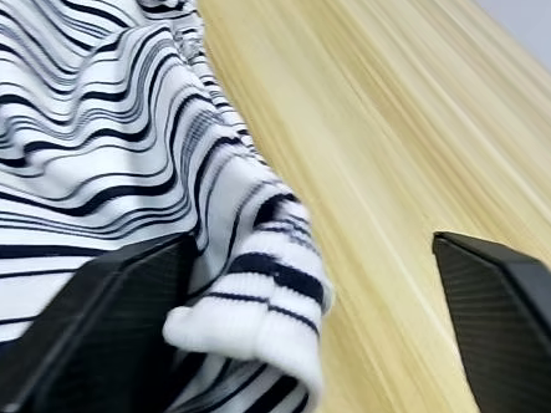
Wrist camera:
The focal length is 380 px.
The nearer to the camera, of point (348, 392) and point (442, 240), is point (442, 240).
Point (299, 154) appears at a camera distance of twenty-one centimetres.
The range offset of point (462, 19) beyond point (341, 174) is forty-three centimetres.
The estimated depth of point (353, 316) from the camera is fifteen centimetres.
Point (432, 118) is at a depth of thirty-three centimetres.
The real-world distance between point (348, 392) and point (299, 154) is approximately thirteen centimetres.
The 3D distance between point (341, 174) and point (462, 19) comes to sixty-one centimetres.
